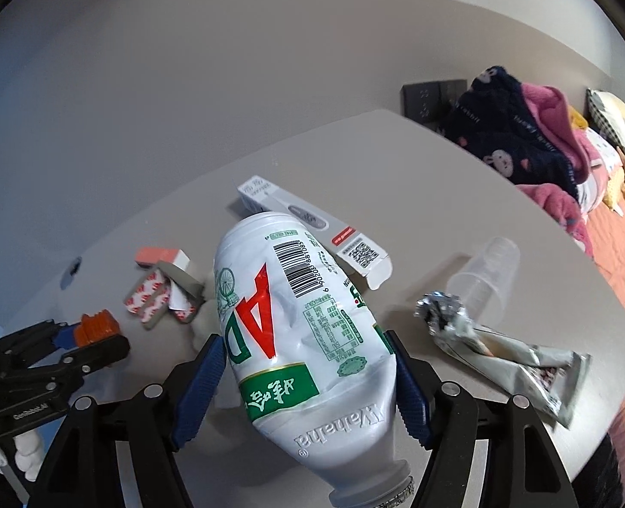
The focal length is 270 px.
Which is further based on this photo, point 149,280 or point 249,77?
point 249,77

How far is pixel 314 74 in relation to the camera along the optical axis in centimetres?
30.8

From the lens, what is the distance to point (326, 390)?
0.280 ft

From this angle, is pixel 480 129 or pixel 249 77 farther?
pixel 480 129

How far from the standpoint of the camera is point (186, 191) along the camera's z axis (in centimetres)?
33.4

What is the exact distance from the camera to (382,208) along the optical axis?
23.3cm

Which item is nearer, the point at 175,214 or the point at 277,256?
the point at 277,256

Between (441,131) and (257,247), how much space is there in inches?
18.40

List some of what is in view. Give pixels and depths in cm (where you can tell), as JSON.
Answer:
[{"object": "white plastic bottle", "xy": [298, 337], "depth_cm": 9.6}, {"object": "clear plastic cup", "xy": [484, 277]}, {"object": "crumpled silver wrapper", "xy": [504, 351], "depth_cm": 12.0}]

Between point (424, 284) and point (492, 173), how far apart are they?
0.179 meters

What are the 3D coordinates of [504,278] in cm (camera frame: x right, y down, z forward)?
(11.7, 1.3, 12.9)

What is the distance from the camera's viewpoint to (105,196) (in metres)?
0.292

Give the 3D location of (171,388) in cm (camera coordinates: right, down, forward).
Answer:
(-4.7, 4.4, 7.1)

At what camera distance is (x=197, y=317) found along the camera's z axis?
0.167 metres

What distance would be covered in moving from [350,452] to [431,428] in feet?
0.095

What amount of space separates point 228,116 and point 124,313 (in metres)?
0.274

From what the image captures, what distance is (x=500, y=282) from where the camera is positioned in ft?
0.410

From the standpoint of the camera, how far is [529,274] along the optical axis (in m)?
0.159
